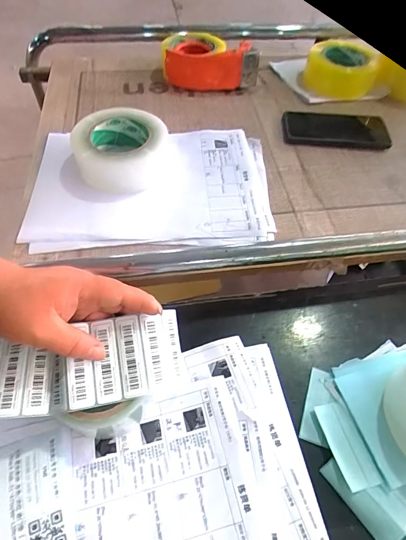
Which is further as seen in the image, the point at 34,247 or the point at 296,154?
the point at 296,154

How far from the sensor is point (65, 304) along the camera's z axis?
0.887 ft

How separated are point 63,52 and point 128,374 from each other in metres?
0.66

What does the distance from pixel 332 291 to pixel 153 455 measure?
0.27 m

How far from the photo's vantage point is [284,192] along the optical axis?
0.45 metres

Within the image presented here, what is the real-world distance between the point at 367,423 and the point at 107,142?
1.561 ft

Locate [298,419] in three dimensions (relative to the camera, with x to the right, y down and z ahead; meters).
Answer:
(0.093, 0.147, 0.329)

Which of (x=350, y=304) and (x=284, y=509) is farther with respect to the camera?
(x=350, y=304)

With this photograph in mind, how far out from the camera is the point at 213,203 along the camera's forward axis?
43.5cm

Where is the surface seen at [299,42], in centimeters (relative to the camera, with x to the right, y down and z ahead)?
(18.4, -43.4, 64.2)

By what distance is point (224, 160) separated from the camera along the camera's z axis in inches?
18.78

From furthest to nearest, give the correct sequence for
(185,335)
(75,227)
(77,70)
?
(77,70), (75,227), (185,335)

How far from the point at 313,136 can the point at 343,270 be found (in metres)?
0.21

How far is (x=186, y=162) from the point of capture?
0.48 metres

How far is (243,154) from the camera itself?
19.21 inches

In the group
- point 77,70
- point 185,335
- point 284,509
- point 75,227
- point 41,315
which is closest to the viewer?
point 41,315

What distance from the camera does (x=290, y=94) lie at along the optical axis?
1.877ft

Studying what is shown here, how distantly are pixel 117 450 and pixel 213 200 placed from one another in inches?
11.87

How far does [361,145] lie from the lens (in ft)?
1.67

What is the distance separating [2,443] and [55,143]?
0.41 meters

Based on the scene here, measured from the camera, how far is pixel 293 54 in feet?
2.15

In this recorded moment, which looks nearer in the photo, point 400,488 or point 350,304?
point 400,488

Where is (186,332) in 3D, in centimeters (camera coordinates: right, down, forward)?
(-1.8, 7.0, 37.5)
